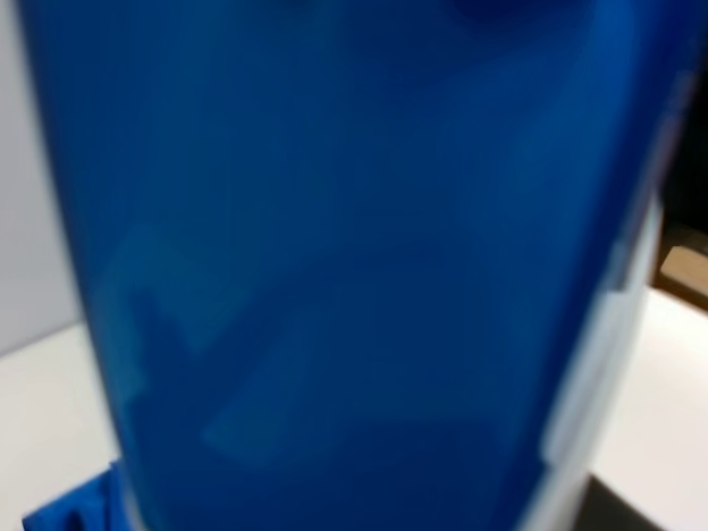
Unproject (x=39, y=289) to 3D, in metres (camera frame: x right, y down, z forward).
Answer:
(-0.182, 0.014, 0.402)

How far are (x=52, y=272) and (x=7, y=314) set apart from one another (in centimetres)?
3.5

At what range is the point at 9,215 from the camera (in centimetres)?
35.9

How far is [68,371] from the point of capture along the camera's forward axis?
1.348ft

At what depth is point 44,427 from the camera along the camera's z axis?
1.224ft

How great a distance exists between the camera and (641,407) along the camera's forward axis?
42.9 centimetres

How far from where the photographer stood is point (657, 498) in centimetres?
37.4

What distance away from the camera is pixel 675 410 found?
42.5 centimetres

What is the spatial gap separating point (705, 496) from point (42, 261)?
0.386 m

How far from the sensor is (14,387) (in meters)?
0.392

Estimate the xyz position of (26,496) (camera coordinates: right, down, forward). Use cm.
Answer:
(-15.8, 11.1, 33.6)

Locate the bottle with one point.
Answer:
(353, 264)

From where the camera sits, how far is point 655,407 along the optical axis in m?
0.427
